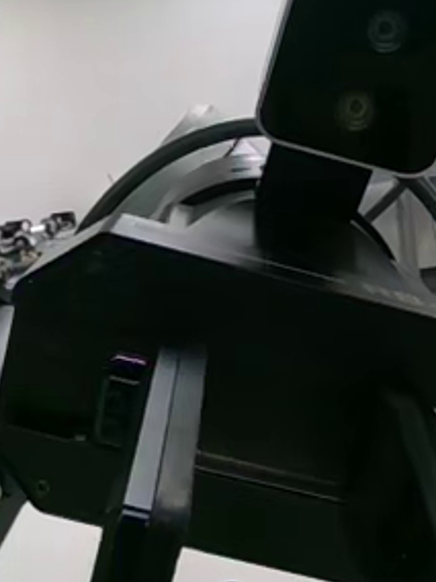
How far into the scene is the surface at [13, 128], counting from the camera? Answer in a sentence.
The picture puts the surface at [13, 128] at a depth of 479.6 centimeters.

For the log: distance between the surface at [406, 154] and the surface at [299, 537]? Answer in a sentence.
The distance of the surface at [406, 154] from the surface at [299, 537] is about 8.8 centimeters.

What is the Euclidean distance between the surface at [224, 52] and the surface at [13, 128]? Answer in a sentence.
The actual distance between the surface at [224, 52] and the surface at [13, 128] is close to 133.3 centimeters.

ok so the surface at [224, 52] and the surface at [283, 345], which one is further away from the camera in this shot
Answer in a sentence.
Between the surface at [224, 52] and the surface at [283, 345], the one lying at greater depth is the surface at [224, 52].

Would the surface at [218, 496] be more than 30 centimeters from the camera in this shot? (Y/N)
N

